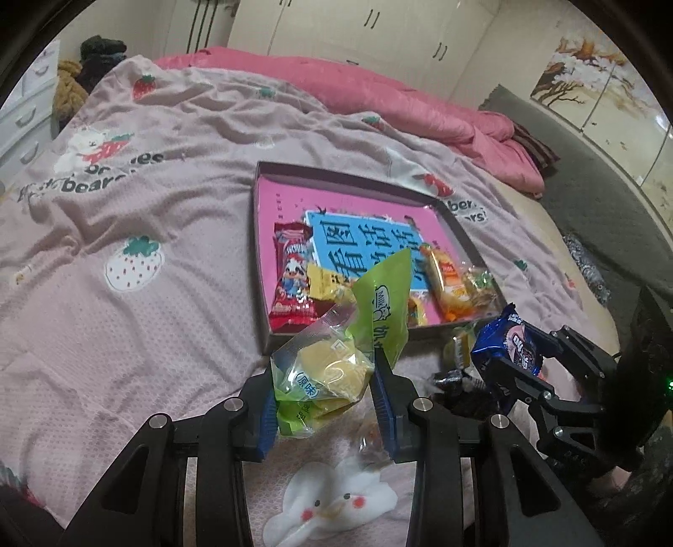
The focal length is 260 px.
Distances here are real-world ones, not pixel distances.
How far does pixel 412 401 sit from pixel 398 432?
1.4 centimetres

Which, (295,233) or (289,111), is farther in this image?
(289,111)

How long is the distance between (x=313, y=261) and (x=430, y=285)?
5.65 inches

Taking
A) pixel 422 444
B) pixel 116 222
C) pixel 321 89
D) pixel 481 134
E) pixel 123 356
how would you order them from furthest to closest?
pixel 481 134, pixel 321 89, pixel 116 222, pixel 123 356, pixel 422 444

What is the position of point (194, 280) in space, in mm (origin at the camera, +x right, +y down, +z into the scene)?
(-113, -7, 194)

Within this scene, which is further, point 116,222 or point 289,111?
point 289,111

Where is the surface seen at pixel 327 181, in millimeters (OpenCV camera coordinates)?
(-4, -143, 328)

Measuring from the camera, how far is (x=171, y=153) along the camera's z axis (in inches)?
9.93

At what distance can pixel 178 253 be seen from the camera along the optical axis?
0.688 ft

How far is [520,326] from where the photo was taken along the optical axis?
15.4 cm

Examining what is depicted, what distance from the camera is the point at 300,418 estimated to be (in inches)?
3.70

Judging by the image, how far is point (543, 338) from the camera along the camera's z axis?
0.510 ft

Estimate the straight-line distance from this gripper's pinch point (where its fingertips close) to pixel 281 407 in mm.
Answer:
43

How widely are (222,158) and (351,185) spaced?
0.181 meters

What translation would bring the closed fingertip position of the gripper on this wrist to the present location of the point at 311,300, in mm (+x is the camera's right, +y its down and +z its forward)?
(-15, -26, 61)

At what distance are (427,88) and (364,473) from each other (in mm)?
3161

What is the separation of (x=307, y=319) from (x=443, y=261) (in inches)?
7.51

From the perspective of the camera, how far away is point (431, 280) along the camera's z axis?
11.37 inches

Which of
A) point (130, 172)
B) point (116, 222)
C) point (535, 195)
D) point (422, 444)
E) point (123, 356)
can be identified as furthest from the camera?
point (535, 195)

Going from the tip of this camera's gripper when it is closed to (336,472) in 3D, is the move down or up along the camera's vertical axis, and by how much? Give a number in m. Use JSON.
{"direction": "down", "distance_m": 0.093}

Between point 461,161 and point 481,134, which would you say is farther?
point 481,134

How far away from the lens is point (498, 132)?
3.680 feet

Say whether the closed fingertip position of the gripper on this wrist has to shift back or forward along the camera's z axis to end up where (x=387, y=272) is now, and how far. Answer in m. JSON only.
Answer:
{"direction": "back", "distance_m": 0.025}

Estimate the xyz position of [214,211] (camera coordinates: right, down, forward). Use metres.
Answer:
(-0.119, -0.079, 0.239)

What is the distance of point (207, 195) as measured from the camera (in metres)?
0.245

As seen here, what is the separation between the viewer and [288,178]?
1.009ft

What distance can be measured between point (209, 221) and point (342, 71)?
1257mm
